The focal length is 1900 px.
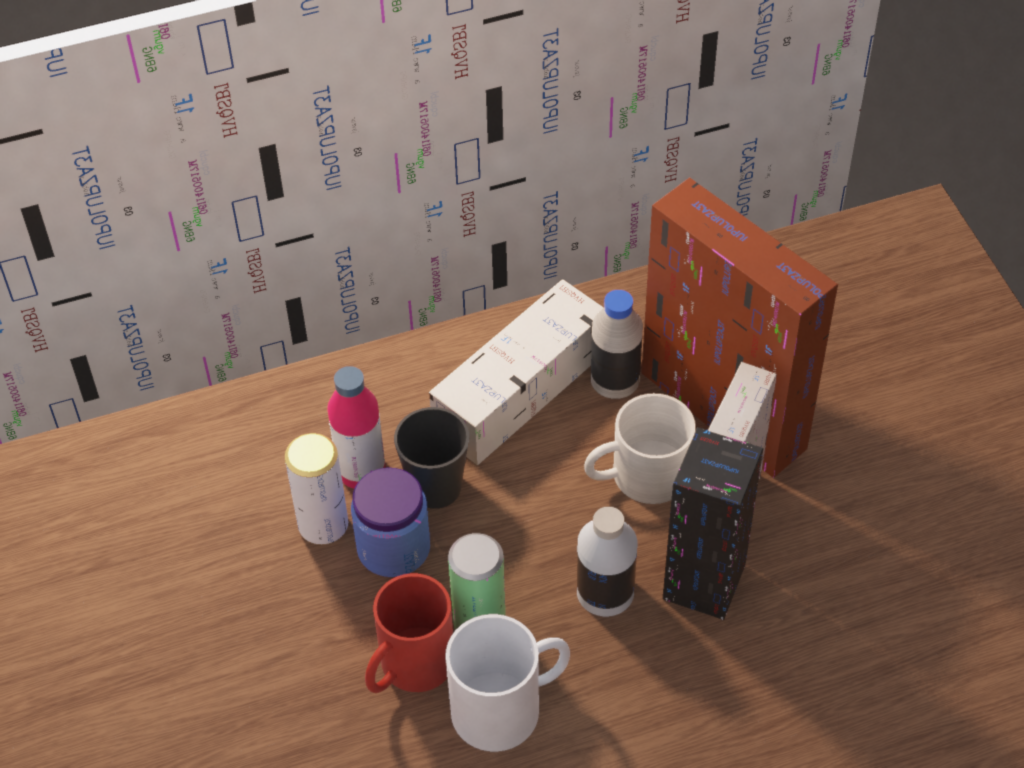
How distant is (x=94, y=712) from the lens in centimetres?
188.4

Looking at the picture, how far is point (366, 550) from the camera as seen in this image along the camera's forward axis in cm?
194.1

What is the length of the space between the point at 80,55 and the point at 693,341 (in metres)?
0.71

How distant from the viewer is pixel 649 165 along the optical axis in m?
2.44

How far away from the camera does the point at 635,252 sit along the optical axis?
101.03 inches

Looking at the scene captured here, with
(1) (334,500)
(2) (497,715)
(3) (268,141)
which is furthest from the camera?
(3) (268,141)

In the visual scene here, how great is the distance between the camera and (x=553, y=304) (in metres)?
2.10

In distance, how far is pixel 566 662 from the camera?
185.0 cm

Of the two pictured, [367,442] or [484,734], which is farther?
[367,442]

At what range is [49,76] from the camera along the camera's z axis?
2.00 m

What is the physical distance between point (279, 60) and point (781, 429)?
0.68 metres

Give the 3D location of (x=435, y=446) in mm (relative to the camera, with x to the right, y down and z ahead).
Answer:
(-82, 67, 2028)

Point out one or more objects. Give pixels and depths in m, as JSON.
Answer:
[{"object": "box", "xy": [711, 522], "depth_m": 1.807}, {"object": "jar", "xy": [390, 522], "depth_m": 1.894}]

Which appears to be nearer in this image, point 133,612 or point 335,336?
point 133,612

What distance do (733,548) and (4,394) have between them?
100.9 centimetres

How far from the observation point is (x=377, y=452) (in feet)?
6.58

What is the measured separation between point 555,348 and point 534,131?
37.3 cm

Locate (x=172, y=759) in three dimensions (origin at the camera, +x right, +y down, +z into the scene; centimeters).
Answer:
(-33.0, 36.6, 185.2)
